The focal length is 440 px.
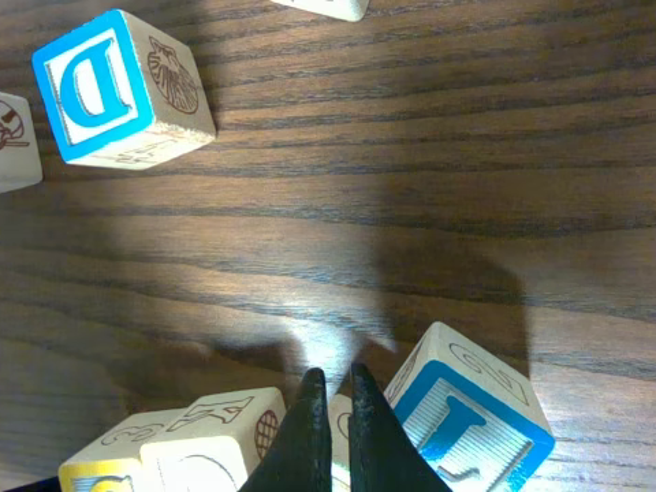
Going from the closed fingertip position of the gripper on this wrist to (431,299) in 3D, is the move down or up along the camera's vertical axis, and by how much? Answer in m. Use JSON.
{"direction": "up", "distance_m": 0.020}

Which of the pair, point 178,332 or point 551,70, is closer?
point 551,70

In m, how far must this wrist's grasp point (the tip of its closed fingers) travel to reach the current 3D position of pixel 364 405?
0.022

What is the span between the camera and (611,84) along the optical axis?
0.105 metres

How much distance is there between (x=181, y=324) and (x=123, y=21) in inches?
3.47

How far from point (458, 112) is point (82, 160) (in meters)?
0.099

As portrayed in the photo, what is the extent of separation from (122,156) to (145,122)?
0.065 ft

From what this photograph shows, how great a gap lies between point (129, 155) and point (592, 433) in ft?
0.469

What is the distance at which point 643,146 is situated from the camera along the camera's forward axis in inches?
4.13

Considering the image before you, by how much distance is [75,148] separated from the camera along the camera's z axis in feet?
0.367

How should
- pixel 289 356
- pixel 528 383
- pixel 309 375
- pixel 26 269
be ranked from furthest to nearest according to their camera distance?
pixel 26 269 > pixel 289 356 > pixel 528 383 > pixel 309 375

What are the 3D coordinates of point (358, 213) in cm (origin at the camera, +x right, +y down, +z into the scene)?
(0.9, -0.9, 12.5)

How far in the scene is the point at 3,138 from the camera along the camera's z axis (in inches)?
5.49

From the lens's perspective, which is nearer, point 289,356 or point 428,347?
point 428,347

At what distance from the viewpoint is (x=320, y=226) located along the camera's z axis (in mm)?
128

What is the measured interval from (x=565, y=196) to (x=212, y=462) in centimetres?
11.0

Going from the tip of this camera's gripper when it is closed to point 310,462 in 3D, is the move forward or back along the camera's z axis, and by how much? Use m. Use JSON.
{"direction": "back", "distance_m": 0.034}

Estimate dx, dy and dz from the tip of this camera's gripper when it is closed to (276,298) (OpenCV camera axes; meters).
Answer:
(-0.015, -0.019, 0.039)

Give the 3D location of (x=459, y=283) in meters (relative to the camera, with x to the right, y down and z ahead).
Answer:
(0.035, 0.010, 0.119)

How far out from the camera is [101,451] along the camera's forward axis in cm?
12.5

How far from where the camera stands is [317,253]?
12.9 centimetres

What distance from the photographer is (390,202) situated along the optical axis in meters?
0.122

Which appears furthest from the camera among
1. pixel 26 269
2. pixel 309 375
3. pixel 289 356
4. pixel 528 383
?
pixel 26 269

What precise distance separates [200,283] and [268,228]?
0.029m

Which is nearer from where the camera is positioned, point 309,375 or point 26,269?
point 309,375

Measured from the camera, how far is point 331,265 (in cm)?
12.8

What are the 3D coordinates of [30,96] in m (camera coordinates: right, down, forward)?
(-0.103, -0.052, 0.151)
